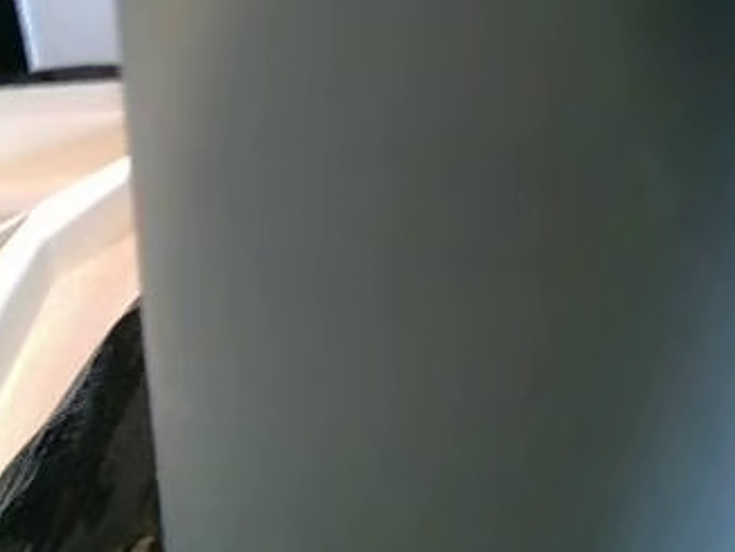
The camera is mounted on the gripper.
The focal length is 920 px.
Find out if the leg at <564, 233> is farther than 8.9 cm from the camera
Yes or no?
No
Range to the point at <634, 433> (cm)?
It's 5.3 cm away.
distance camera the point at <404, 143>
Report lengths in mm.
About 48 mm from the camera.
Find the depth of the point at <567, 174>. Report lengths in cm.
Estimated at 4.7 cm.
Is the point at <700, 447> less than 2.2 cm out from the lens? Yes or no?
No
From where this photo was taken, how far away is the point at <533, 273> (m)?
I'd estimate 0.049 m.
